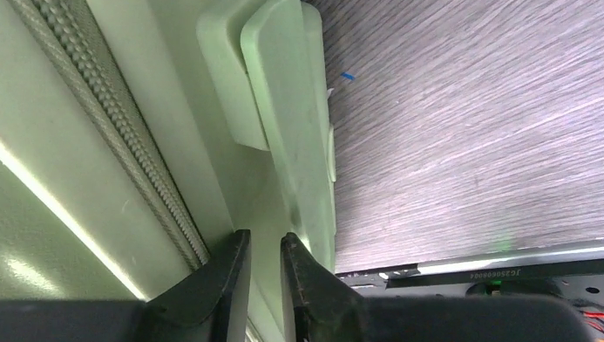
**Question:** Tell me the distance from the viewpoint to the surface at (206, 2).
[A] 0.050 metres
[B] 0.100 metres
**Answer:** B

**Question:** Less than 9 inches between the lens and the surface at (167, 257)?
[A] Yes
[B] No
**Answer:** A

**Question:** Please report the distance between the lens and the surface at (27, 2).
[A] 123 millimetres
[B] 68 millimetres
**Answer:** B

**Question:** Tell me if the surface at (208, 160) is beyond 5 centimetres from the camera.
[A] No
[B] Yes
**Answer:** B

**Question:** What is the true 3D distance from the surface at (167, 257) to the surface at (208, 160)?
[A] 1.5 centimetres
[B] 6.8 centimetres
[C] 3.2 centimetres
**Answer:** C

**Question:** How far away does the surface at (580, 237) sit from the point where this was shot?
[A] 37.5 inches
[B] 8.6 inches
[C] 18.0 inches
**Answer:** B

